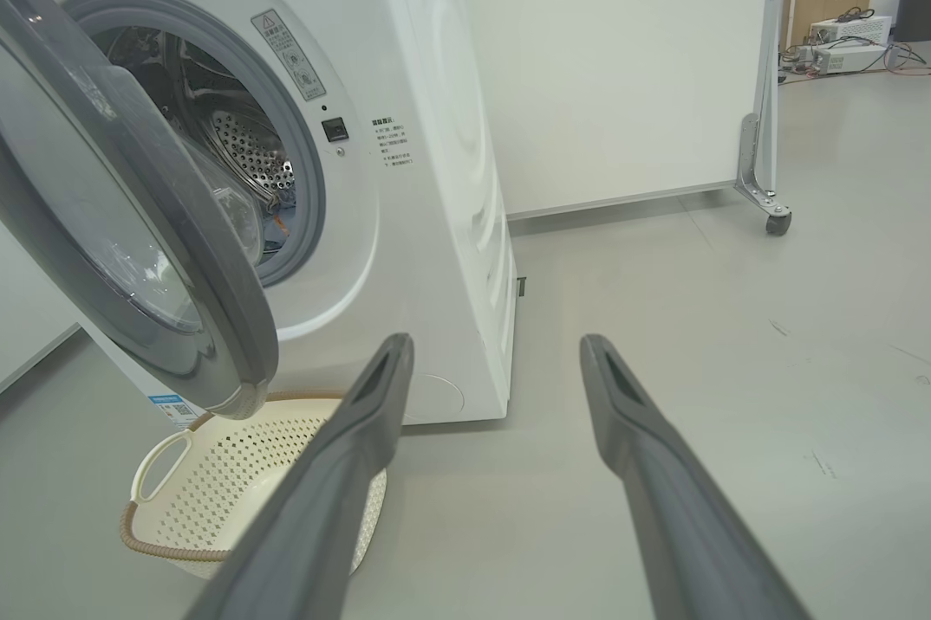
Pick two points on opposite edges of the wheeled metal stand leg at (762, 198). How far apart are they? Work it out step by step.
True span ≈ 25.3 cm
Edge pixels: (741, 133), (774, 235)
Apparent span = sqrt((774 - 741)^2 + (235 - 133)^2) = 107 px
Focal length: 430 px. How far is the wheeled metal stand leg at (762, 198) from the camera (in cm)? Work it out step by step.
Depth = focal length * true span / apparent span = 430 * 25.3 / 107 = 101.7 cm
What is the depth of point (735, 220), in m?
1.042
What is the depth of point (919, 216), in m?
0.892
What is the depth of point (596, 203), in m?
1.107
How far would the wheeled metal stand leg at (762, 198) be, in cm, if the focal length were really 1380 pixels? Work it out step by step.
Depth = focal length * true span / apparent span = 1380 * 25.3 / 107 = 326.3 cm
